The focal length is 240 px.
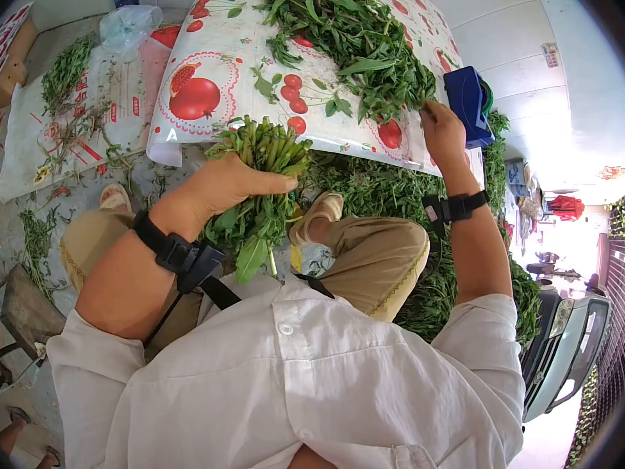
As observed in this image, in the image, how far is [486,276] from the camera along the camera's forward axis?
270 millimetres

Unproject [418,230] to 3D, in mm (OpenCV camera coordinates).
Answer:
(223, -7, 469)

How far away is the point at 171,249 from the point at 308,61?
0.309 meters

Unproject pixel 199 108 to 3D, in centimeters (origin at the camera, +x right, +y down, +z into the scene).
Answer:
(-12.4, -14.2, 22.0)

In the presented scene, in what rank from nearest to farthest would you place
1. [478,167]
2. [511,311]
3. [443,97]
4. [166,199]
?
[166,199] < [511,311] < [443,97] < [478,167]

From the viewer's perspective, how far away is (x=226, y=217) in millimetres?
252

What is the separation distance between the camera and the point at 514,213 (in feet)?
8.820

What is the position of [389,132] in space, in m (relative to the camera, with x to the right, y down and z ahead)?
(0.129, -0.166, 0.354)

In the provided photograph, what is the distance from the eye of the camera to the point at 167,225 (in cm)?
19.6

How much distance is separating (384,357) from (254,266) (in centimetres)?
15.8

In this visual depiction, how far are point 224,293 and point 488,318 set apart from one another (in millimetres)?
391

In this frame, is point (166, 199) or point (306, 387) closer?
point (306, 387)

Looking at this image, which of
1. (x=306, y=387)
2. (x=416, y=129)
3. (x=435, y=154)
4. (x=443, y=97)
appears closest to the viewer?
(x=306, y=387)

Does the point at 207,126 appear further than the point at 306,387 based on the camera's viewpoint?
Yes

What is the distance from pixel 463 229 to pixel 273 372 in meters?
0.316

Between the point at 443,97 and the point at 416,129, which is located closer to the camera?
the point at 416,129

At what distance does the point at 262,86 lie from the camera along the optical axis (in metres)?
0.255

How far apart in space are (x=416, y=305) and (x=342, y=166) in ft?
1.900

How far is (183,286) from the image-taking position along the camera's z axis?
9.71 inches

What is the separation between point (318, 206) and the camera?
0.819 m

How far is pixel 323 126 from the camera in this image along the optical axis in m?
0.294

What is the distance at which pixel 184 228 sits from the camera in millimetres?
207

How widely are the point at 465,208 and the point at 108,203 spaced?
808 millimetres
